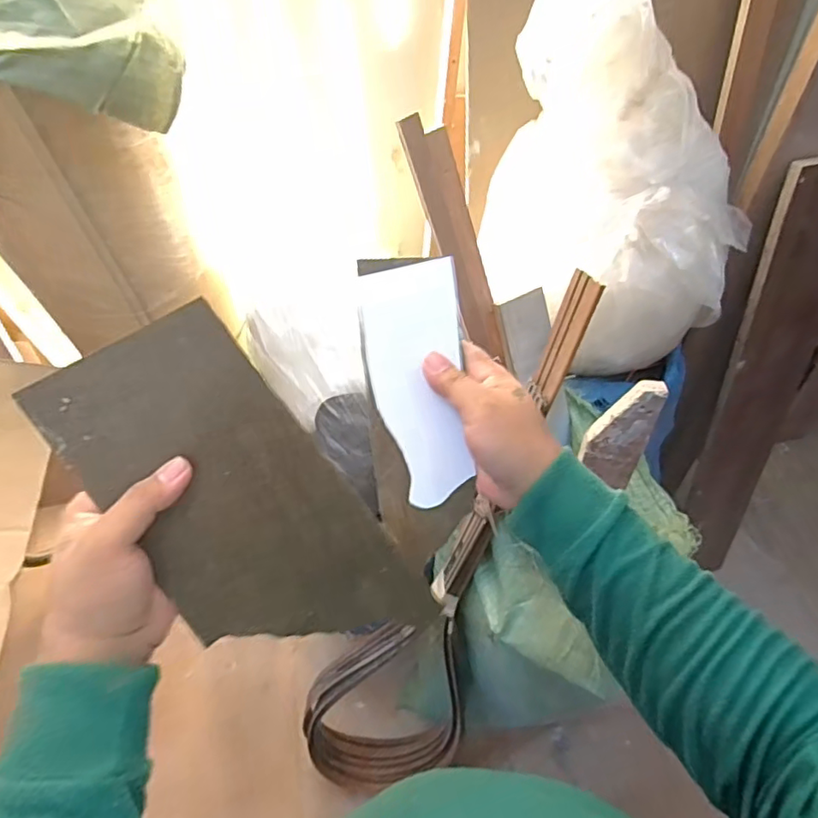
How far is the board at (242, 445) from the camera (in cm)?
37.1
